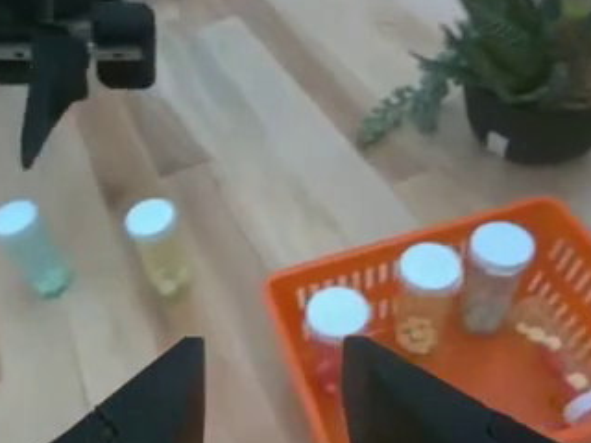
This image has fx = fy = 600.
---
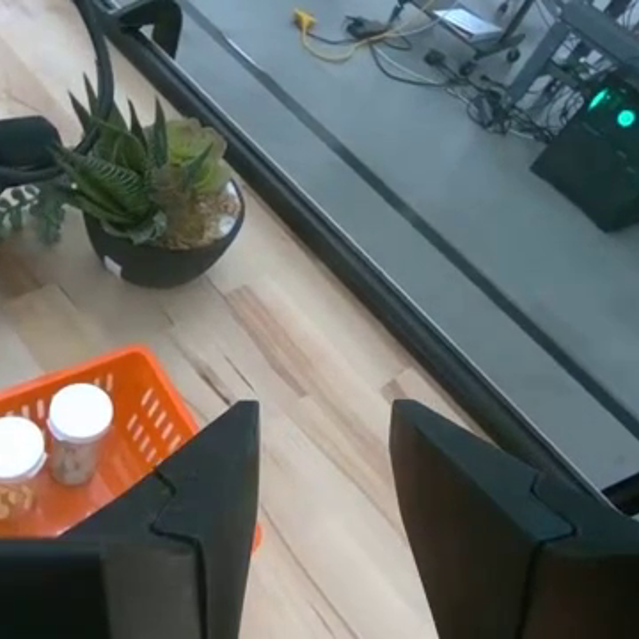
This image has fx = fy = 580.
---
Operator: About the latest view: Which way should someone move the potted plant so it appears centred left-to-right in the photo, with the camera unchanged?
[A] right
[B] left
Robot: [A]
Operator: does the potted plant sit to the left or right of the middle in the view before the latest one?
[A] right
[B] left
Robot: [A]
